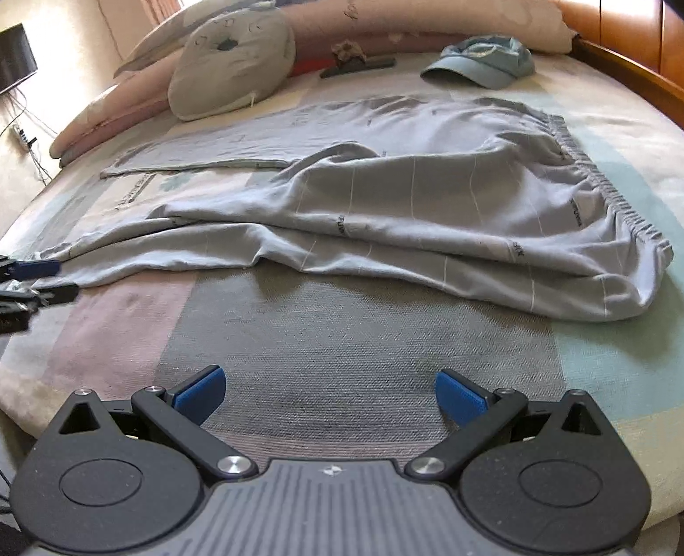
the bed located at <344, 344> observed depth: 173 mm
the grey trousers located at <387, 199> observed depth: 239 mm
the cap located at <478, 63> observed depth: 430 mm
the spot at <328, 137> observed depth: 358 mm
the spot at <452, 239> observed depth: 193 mm
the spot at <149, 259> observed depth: 264 mm
